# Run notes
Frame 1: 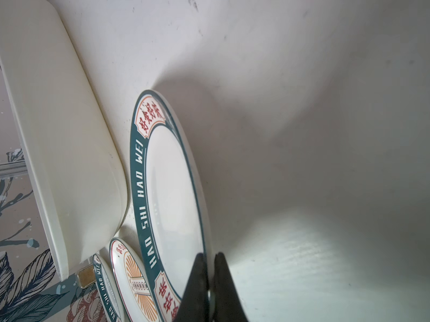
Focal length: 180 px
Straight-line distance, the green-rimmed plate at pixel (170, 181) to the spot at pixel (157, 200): 4 centimeters.
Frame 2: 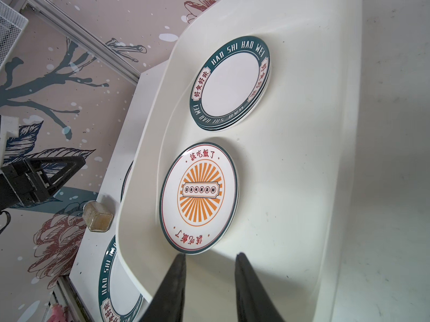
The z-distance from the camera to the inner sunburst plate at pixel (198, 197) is 32 centimeters.
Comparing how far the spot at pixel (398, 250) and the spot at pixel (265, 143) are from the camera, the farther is the spot at pixel (265, 143).
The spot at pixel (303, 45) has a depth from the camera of 30 centimeters.
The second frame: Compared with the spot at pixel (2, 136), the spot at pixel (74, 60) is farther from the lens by 31 centimeters.
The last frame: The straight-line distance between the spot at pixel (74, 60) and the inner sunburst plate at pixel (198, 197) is 64 centimeters.
